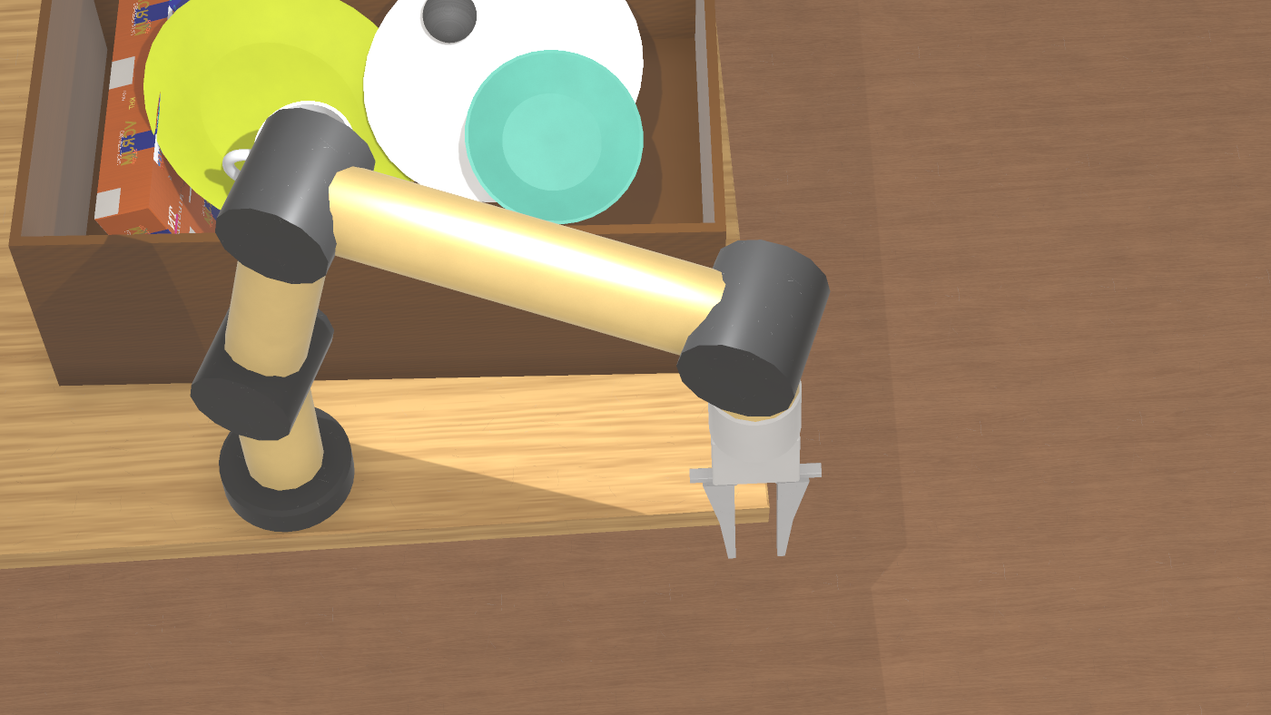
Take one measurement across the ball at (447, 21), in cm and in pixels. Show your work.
Real size ≈ 4.7 cm
Edges: (423, 21), (476, 21)
Size in pixels = 476 - 423 = 53 px
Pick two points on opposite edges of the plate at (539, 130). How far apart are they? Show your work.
Real size ≈ 15.6 cm
Edges: (469, 110), (640, 159)
Size in pixels = √((640 - 469)² + (159 - 110)²) = 178 px
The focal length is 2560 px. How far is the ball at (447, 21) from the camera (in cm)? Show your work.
Distance = focal length · real size / size in pixels = 2560 · 4.7 / 53 = 227.0 cm
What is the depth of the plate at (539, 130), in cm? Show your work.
Distance = focal length · real size / size in pixels = 2560 · 15.6 / 178 = 224.4 cm
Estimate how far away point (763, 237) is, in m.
3.553
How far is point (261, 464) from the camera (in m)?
2.194
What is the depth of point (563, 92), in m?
2.266
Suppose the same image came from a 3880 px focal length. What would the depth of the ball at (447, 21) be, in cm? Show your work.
Distance = focal length · real size / size in pixels = 3880 · 4.7 / 53 = 344.1 cm
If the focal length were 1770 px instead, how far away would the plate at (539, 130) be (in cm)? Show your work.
Distance = focal length · real size / size in pixels = 1770 · 15.6 / 178 = 155.1 cm
